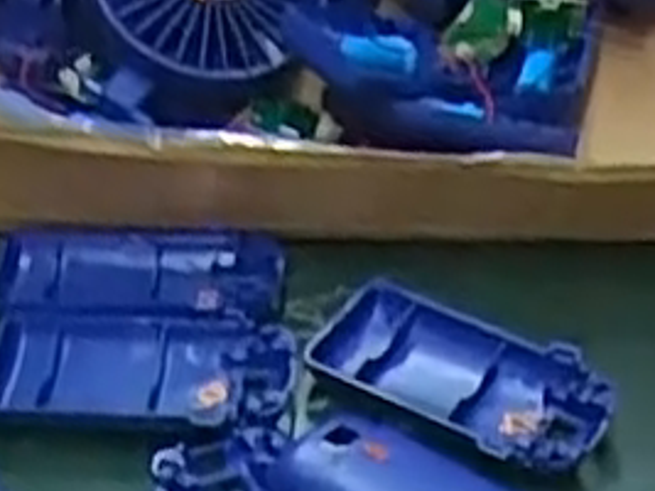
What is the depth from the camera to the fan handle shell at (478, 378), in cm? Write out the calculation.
Opposite edges: (317, 330), (608, 431)
Real span parallel to the image plane ~ 9.8 cm
Apparent span = sqrt((608 - 317)**2 + (431 - 330)**2) = 308 px
Focal length ~ 1460 px
Depth = focal length * real span / apparent span = 1460 * 9.8 / 308 = 46.5 cm
